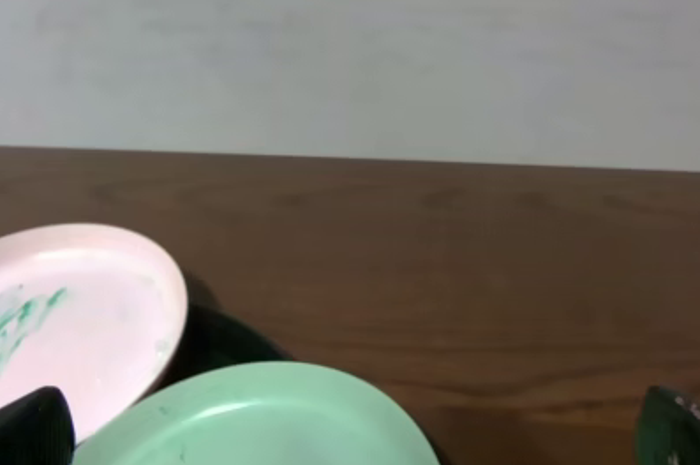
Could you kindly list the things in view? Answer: Pink plate, green plate, dark round item, wooden surface, grey background, gripper fingertips
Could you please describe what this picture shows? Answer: Pale pink and mint green plates, with a dark round item partly hidden by them, are on a brown wooden surface in front of a plain light grey background.
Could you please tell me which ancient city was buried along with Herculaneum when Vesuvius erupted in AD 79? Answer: Pompeii
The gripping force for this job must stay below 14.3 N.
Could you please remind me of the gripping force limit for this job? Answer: The gripping force must stay below 14.3 N.
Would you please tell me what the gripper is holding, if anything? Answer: Nothing that can be seen
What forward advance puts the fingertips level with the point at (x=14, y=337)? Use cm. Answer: 20.8 centimetres
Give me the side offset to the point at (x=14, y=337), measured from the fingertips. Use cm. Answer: left: 19.7 centimetres
